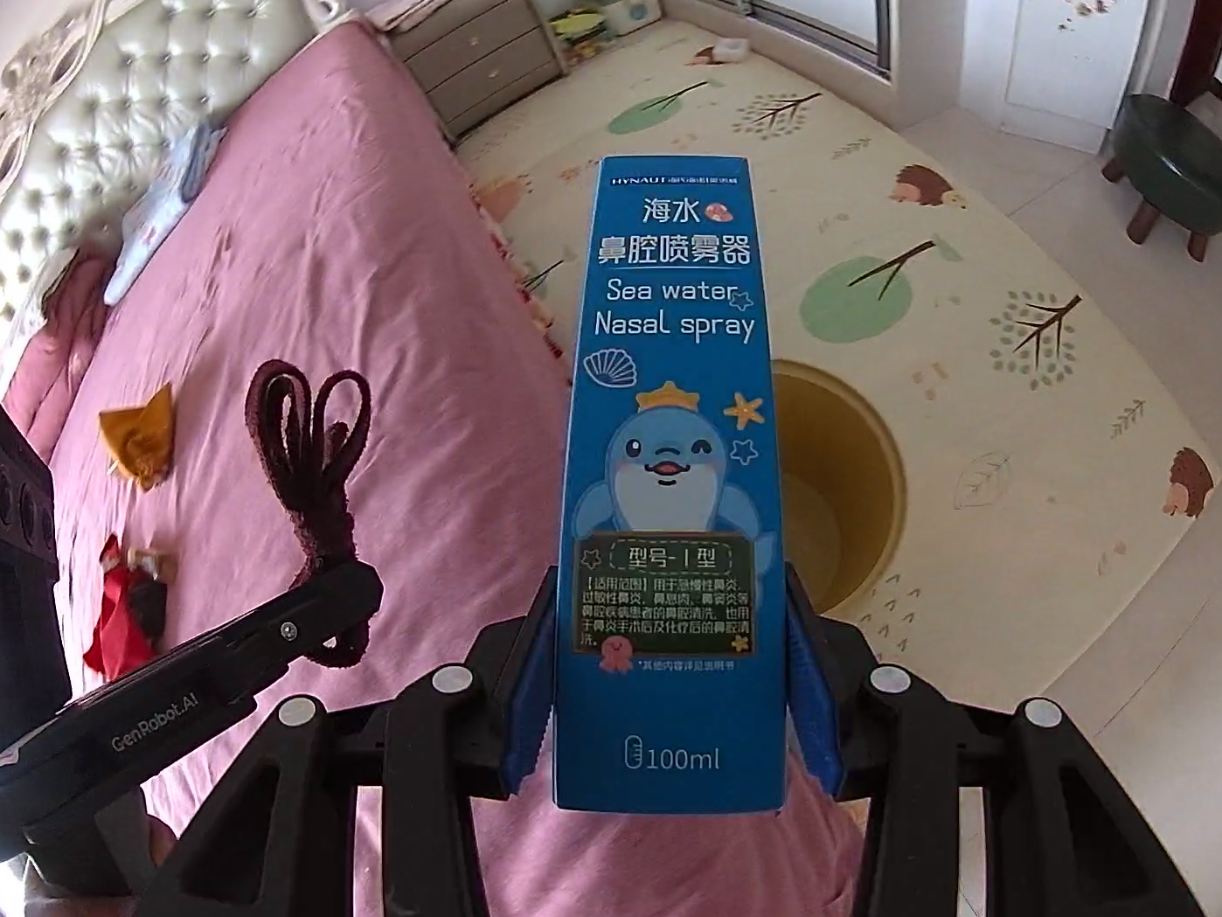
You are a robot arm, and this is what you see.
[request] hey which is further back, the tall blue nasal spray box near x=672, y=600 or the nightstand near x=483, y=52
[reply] The nightstand.
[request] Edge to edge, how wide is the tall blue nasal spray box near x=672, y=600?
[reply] Around 45mm across.
